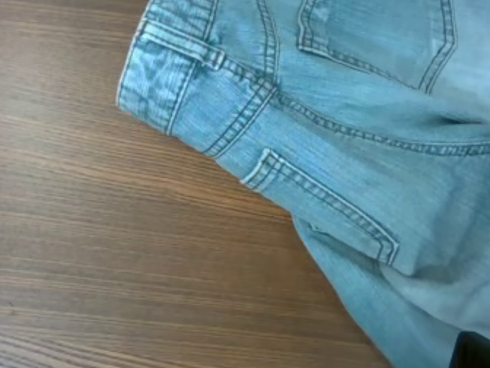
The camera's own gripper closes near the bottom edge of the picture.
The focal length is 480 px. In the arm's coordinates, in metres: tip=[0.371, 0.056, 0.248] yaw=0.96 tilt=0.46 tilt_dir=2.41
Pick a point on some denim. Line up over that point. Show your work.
Denim: at (407, 69)
Going straight down, the gripper lands at: (204, 232)
Offset right in the picture ≈ 0.156 m
Offset up in the picture ≈ 0.126 m
Picture right, in the arm's axes = (cos(yaw), sin(yaw)) = (cos(0.96), sin(0.96)) = (0.574, 0.819)
Picture up, in the arm's axes = (-sin(yaw), cos(yaw)) = (-0.819, 0.574)
Move = offset right · picture right + offset up · picture up = 0.156 · (0.574, 0.819) + 0.126 · (-0.819, 0.574) = (-0.014, 0.200) m
Target = tip + move = (0.371, 0.056) + (-0.014, 0.200) = (0.357, 0.256) m
Length of the move = √((-0.014)² + 0.200²) = 0.200 m
Lined up already (within 0.02 m)? 0.200 ≥ 0.02, so no
